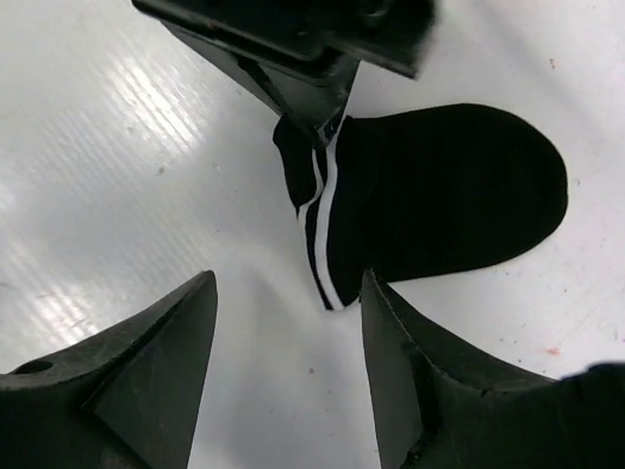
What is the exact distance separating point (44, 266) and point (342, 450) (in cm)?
14.7

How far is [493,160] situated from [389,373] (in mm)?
162

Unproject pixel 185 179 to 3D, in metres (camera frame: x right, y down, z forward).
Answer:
(-0.056, -0.024, 0.204)

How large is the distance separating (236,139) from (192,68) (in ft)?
0.128

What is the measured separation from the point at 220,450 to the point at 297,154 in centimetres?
12.8

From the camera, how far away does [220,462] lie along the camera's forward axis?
192mm

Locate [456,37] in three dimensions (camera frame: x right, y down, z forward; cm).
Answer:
(7.4, -10.1, 23.8)

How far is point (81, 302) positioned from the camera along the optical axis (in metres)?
0.189

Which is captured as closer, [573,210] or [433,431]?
[433,431]

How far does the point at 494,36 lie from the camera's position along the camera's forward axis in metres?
0.243

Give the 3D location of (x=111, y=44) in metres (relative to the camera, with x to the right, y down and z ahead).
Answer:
(-0.090, -0.085, 0.206)

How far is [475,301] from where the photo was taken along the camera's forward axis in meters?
0.221

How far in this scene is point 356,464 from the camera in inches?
7.94

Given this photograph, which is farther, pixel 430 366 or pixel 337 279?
pixel 337 279

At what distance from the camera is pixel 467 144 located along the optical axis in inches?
8.91

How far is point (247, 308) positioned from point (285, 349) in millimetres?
24

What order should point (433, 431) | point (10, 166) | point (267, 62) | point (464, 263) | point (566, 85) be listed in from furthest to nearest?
point (566, 85) > point (464, 263) > point (10, 166) > point (267, 62) > point (433, 431)

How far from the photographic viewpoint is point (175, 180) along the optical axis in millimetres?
203

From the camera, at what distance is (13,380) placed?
0.067 metres

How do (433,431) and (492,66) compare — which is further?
(492,66)

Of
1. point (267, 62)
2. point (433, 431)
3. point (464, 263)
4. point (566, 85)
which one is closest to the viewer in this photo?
point (433, 431)

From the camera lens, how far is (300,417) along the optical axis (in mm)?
200

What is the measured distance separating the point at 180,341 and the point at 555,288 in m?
0.193
